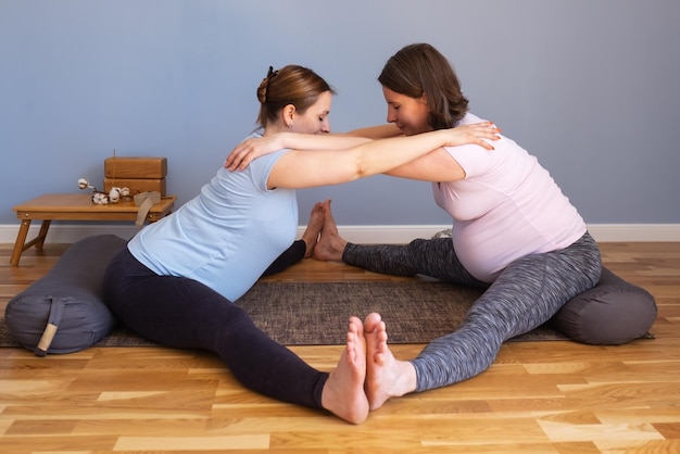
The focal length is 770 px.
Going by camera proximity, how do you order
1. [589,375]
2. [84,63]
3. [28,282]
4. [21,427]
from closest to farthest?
[21,427] < [589,375] < [28,282] < [84,63]

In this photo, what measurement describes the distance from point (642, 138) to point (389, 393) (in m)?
2.90

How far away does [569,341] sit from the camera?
104 inches

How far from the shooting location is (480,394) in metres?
2.19

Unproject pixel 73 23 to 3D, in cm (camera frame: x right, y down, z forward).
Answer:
(-137, -105, 394)

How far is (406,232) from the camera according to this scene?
4.30 meters

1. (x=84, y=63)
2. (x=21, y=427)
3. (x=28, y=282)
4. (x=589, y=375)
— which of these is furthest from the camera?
(x=84, y=63)

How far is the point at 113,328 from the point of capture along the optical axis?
2662mm

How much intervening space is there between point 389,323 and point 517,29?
2053mm

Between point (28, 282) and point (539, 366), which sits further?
point (28, 282)

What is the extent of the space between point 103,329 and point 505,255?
141 cm

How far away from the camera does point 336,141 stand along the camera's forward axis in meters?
2.59

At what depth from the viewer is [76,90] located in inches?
158

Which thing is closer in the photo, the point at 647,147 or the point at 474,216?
the point at 474,216

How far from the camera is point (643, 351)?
2.58 meters

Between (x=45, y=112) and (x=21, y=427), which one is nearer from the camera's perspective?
(x=21, y=427)

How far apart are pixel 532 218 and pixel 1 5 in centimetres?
290

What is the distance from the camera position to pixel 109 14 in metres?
3.94

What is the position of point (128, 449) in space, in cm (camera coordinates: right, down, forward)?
(-51, 54, 186)

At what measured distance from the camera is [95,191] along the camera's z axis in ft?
12.8

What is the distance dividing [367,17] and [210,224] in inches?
76.3

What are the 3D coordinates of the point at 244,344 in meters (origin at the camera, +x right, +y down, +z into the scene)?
(-0.27, 0.34, 2.18)

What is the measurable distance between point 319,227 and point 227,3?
126cm
